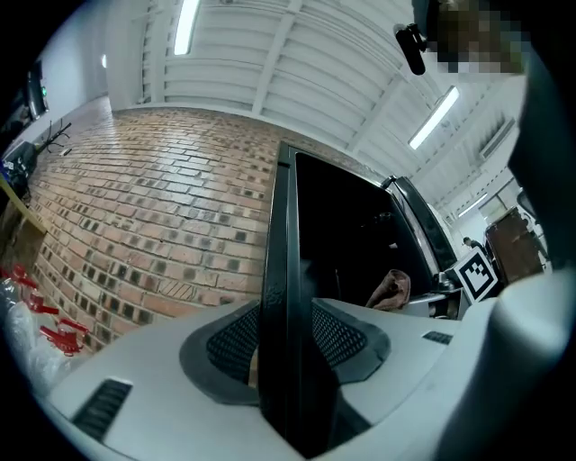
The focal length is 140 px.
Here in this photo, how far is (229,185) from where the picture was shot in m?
0.62

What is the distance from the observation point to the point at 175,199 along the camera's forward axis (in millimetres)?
479

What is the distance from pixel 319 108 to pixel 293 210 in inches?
79.28

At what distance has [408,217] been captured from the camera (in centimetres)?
29.3

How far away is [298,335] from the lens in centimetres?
10.0

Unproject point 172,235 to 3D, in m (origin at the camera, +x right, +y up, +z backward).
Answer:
(-0.425, -0.023, -0.410)

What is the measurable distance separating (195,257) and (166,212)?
24.2cm

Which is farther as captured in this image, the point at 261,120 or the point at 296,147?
the point at 261,120

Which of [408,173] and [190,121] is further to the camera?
[408,173]

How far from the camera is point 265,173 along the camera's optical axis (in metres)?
0.75

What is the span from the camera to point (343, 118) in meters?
1.47

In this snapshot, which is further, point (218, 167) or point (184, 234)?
point (218, 167)

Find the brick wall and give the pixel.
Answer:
(153, 224)

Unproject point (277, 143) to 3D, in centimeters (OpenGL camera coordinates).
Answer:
(-8.9, 71.2, -102.0)

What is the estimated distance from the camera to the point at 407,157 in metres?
1.75

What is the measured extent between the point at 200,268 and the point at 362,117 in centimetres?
235.7

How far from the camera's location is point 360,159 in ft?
5.84

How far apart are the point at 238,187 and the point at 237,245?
11.98 inches
